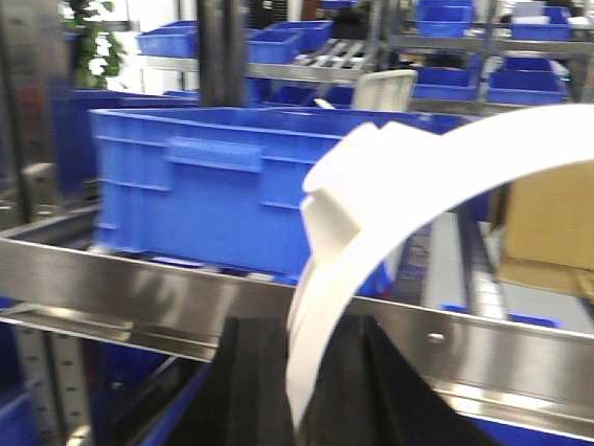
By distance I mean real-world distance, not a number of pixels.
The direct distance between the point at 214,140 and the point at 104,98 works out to 599mm.
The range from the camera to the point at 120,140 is 579mm.
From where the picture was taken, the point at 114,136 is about 576mm away.
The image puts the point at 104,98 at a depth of 1052mm.
